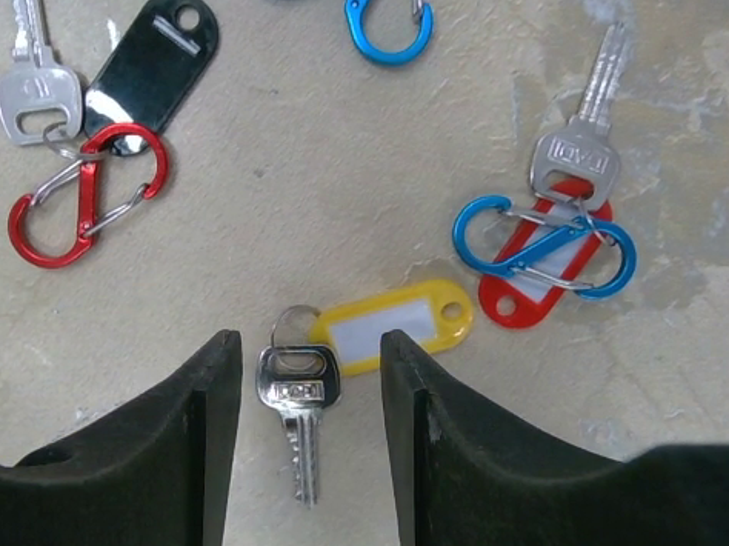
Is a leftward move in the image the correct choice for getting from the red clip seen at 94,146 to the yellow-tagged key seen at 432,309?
No.

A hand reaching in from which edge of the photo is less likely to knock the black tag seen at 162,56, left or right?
Right.

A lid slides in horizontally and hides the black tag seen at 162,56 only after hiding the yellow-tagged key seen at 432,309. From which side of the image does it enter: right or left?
Right.

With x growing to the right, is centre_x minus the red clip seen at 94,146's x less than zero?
No.

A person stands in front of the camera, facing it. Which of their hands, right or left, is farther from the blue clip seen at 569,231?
Right.

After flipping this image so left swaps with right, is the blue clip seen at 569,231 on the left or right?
Left.

